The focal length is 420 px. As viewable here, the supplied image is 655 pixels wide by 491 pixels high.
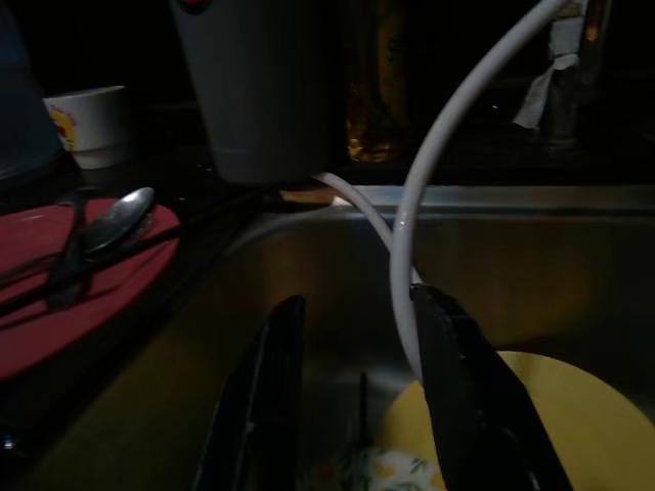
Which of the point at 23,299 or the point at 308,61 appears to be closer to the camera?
the point at 23,299

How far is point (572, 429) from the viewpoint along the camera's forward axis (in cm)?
29.2

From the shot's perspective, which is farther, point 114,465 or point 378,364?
point 378,364

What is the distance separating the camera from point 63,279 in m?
0.205

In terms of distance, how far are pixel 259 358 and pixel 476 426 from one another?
40mm

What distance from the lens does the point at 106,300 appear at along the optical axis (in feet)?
0.664

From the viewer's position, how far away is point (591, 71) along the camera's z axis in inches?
10.82

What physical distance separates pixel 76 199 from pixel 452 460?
12.97 inches

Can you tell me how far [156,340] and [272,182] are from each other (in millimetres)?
161

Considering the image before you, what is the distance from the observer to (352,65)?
1.085 ft

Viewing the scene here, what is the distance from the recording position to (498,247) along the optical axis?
1.057 feet

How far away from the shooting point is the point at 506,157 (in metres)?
0.333

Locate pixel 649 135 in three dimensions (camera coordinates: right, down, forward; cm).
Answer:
(24.3, -7.8, 31.2)

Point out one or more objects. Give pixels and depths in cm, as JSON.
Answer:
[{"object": "hose", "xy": [405, 266], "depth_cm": 20.6}]

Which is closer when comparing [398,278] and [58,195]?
[398,278]

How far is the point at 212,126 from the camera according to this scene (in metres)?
0.340

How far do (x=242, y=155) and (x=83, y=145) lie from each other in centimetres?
22.3

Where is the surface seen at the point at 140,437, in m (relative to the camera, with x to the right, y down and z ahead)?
(-0.104, 0.110, 0.225)
